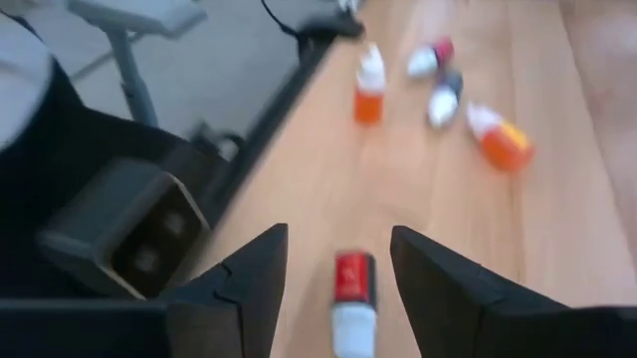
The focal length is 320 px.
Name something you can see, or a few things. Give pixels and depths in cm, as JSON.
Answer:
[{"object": "red label", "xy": [350, 289], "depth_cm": 13.0}]

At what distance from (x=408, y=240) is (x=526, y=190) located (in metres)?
0.127

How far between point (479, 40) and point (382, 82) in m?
0.154

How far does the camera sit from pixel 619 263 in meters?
0.149

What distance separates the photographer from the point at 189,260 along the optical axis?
146mm

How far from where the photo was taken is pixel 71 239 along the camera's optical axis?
106 millimetres

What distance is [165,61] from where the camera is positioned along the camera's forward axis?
73.62 inches

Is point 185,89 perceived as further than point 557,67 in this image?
Yes

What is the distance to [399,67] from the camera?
268mm

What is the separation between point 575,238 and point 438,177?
71mm

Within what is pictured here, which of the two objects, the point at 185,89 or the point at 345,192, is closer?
the point at 345,192

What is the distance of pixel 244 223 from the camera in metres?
0.174

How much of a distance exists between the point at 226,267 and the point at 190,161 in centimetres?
9.8

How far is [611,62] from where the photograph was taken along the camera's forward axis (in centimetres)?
25.9

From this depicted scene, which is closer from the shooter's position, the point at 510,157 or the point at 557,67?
the point at 510,157

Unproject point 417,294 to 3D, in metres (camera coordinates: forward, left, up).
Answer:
(0.085, -0.027, -0.030)

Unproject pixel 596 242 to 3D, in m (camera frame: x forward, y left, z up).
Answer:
(0.157, -0.138, -0.030)

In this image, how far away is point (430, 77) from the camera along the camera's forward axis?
0.841 ft
